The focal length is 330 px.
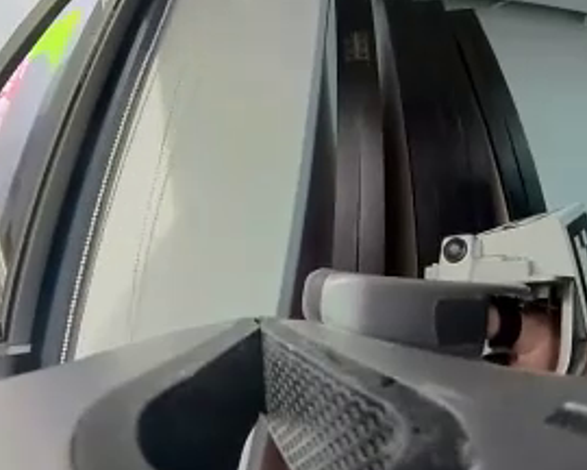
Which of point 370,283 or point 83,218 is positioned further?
point 83,218

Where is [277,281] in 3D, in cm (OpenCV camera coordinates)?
(-1.6, 4.8, 33.6)

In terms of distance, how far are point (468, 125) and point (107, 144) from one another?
0.551m

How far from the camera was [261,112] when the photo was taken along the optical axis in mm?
365

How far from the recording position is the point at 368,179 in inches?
15.51

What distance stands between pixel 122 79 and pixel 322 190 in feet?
1.006

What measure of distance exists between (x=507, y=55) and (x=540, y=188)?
1.433 metres

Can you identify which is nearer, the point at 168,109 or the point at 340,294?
the point at 340,294

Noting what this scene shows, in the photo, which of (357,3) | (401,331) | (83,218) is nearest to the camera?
(401,331)

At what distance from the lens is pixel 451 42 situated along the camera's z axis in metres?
0.520

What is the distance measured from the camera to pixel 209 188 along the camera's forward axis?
1.180ft

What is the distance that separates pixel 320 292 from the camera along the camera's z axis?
13.9 cm

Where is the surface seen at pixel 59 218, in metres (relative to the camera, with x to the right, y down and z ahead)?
(-0.278, -0.009, 0.336)

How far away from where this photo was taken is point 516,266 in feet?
0.549

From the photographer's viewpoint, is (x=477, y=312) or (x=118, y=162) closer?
(x=477, y=312)

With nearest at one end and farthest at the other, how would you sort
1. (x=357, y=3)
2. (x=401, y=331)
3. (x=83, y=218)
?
(x=401, y=331) → (x=83, y=218) → (x=357, y=3)

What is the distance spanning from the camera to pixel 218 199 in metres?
0.357

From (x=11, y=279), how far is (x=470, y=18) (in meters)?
0.853

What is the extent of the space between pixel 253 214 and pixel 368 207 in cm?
13.8

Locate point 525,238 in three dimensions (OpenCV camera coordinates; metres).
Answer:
(0.132, 0.006, 0.173)

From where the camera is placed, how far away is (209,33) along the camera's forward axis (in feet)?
1.288

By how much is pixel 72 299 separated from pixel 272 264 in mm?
251

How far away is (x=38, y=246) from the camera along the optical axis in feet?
1.035
